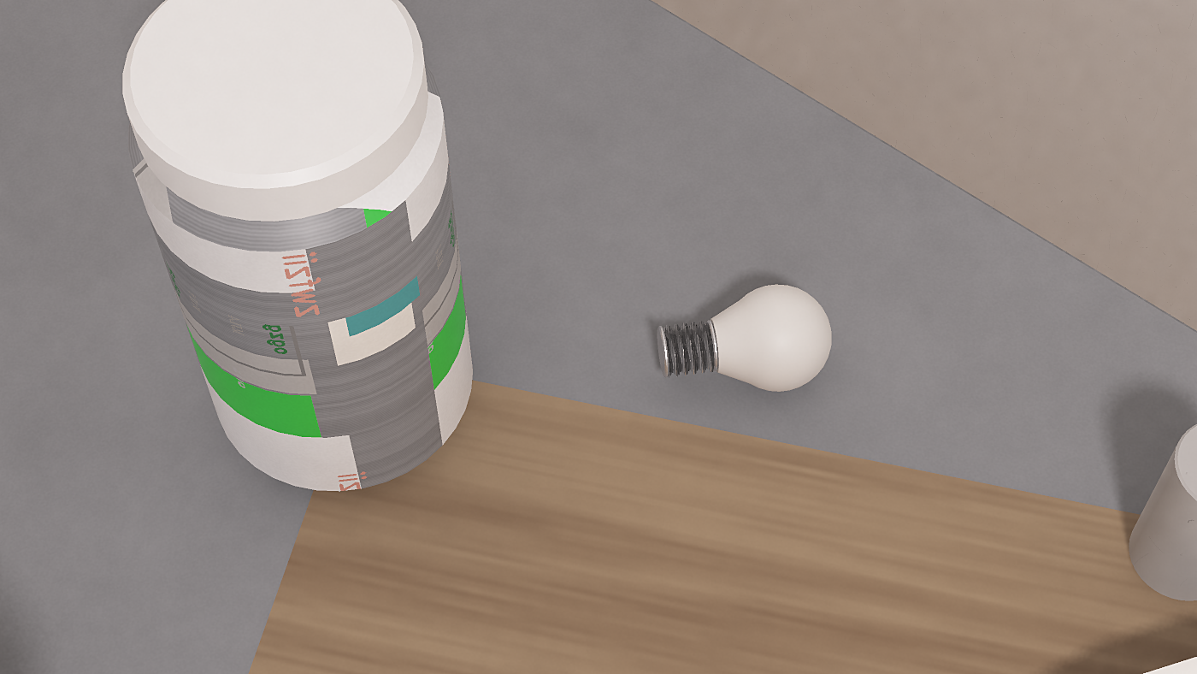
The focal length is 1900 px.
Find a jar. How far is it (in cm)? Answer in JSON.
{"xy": [306, 228], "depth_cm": 39.1}
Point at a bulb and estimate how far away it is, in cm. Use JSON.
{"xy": [754, 340], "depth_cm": 48.3}
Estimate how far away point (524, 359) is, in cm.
50.8
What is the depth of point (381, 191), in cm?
39.5
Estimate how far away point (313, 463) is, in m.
0.468
